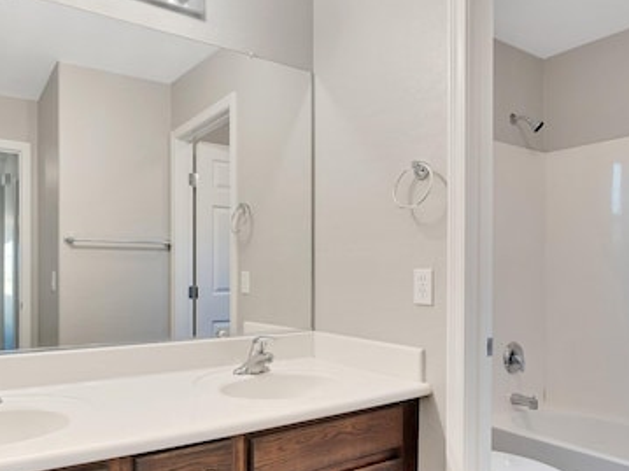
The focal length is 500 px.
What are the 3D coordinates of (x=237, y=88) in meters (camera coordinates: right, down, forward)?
(-0.31, -0.57, 1.99)

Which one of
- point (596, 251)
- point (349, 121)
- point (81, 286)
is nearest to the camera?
point (81, 286)

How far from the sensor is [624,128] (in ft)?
9.70

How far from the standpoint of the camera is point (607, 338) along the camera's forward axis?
2.90 meters

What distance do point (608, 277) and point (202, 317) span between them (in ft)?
7.38

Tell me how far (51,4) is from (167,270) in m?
0.93

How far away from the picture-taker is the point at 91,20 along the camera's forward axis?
5.37 feet

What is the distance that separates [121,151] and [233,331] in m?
0.80

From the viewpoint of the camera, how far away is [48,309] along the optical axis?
4.87ft

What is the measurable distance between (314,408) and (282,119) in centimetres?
124

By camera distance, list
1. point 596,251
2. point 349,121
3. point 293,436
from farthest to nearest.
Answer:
point 596,251
point 349,121
point 293,436

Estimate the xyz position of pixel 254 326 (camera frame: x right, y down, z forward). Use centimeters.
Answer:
(-25, 37, 198)

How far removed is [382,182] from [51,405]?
1.28 meters

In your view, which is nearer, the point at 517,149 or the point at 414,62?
the point at 414,62

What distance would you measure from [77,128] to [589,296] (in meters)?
2.75

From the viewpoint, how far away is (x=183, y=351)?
1.73 meters

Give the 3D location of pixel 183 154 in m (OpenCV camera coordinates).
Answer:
(-0.50, -0.30, 1.86)

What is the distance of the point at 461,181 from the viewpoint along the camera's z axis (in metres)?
1.58

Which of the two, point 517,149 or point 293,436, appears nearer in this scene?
point 293,436

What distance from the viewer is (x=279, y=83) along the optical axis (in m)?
2.10

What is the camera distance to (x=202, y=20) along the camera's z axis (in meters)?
1.87

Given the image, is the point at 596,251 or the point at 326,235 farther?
the point at 596,251

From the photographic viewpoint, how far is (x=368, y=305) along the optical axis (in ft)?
6.08
